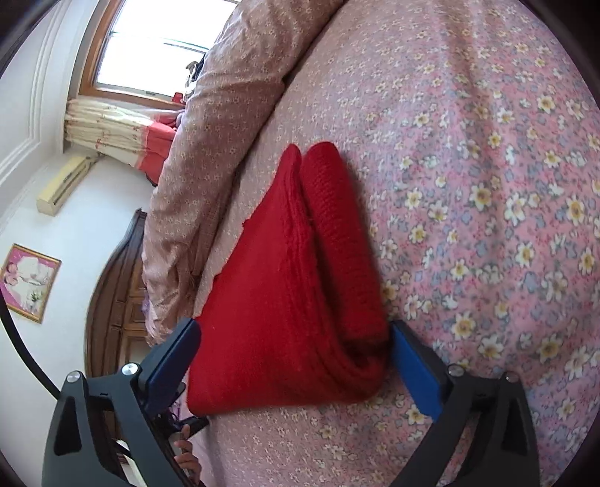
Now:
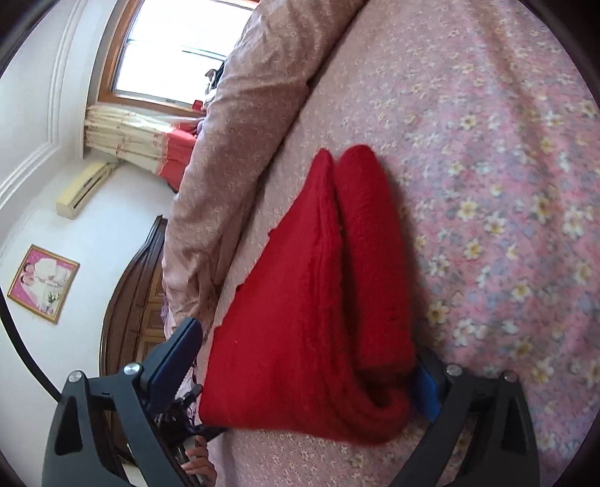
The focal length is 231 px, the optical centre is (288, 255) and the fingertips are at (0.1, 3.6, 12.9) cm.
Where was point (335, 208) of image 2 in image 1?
[302, 200]
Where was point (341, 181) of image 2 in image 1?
[307, 175]
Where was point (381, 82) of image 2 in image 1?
[349, 81]
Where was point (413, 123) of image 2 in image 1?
[373, 121]
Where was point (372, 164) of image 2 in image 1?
[335, 159]
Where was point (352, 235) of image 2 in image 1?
[320, 224]
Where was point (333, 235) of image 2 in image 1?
[305, 224]
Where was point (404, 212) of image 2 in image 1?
[360, 202]
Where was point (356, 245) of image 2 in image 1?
[325, 233]
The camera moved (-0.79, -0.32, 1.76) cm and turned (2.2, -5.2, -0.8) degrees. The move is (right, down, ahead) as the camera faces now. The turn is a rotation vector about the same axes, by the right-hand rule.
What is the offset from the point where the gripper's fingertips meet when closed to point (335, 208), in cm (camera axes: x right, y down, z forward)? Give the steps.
Match in image 1: (302, 200)
Lens distortion: too large to triangulate
Depth ≈ 13.3 cm
Right of the camera = (x − centre x) × depth / focal length = (335 − 288) × 13.3 / 231 = 2.7 cm
Down from the camera = (y − centre y) × depth / focal length = (208 − 255) × 13.3 / 231 = -2.7 cm
Offset = (right, down, depth) − fingertips = (2.7, -2.7, 13.3) − (0.1, 3.6, 12.9) = (2.6, -6.3, 0.4) cm
Between the fingers? no
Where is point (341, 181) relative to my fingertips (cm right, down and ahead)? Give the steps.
Match in image 1: (307, 175)
Lens distortion: too large to triangulate
Depth ≈ 14.1 cm
Right of the camera ≈ 3.4 cm
Down from the camera ≈ -4.8 cm
Offset = (right, down, depth) − fingertips = (3.4, -4.8, 14.1) − (0.1, 3.6, 12.9) = (3.3, -8.4, 1.2) cm
Between the fingers? no
